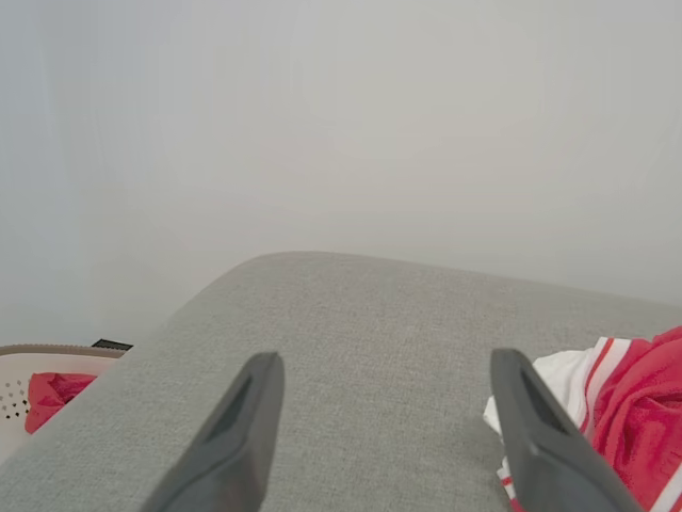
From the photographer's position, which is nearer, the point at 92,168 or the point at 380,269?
the point at 380,269

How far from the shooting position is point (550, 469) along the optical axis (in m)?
0.07

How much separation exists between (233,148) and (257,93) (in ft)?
0.29

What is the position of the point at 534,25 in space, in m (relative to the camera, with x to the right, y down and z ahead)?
(0.217, -0.261, 0.578)

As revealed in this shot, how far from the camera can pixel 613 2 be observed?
54.6cm

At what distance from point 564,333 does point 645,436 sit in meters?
0.18

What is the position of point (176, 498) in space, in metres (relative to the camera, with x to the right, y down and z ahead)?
(-0.022, 0.032, 0.069)

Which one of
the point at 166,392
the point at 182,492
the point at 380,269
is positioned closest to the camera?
the point at 182,492

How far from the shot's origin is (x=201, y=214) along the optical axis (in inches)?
32.54

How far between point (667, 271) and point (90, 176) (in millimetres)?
857

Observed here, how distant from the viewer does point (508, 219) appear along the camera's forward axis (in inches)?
27.05

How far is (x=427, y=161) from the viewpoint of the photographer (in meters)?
0.69

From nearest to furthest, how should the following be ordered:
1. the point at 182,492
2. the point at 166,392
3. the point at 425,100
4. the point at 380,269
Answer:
the point at 182,492 → the point at 166,392 → the point at 380,269 → the point at 425,100

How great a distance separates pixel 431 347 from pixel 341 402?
0.09 metres

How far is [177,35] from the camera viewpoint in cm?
71.0

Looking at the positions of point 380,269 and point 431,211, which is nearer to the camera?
point 380,269

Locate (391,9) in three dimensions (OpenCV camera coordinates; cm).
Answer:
(5.9, -28.8, 61.8)

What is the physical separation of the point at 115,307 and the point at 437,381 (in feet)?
2.56

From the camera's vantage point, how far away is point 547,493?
0.07 metres

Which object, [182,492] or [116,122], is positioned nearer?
[182,492]

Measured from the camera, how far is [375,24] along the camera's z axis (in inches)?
24.77

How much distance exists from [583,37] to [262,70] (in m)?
0.39

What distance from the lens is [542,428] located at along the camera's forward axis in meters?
0.08
